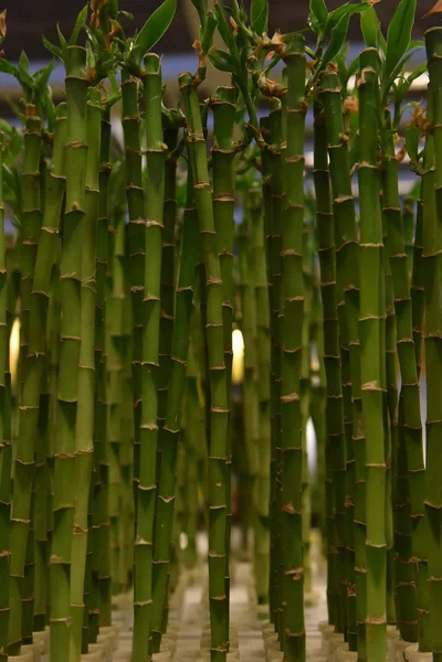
> Say whether the thin bamboo cane at (67, 346) is located less than 30 centimeters from the camera that shot this.
No.
> Report the depth value at the green leaf at (336, 41).
Approximately 64.1 centimeters.
> Give me the direct distance from the green leaf at (336, 41) to the thin bamboo cane at (67, 346).
Approximately 25.0 centimeters.
> How far does the point at (23, 43) lie from the point of view of this shot?
Approximately 74.7 centimeters.
> Distance, the point at (297, 10) to the point at (19, 510)?
Approximately 37.9 centimeters.
> Please compute the straight-line distance between the point at (23, 43) and the point at (67, 544).
Approximately 36.4 centimeters.
> depth of the point at (67, 544)
Approximately 60.9 centimeters.
